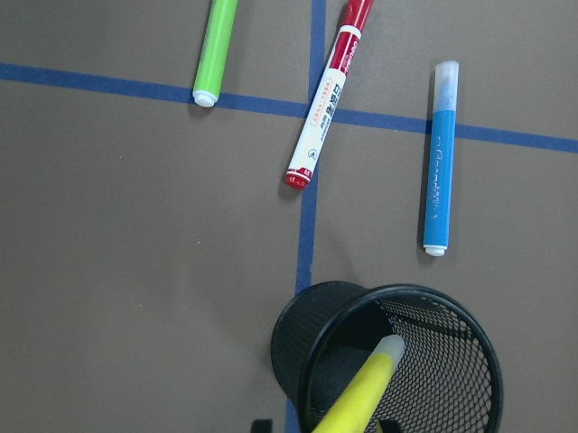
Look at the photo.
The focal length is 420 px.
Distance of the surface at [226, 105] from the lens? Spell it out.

Twenty-seven centimetres

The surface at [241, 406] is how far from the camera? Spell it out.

Twenty-five centimetres

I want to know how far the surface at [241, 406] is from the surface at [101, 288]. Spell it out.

Eleven centimetres

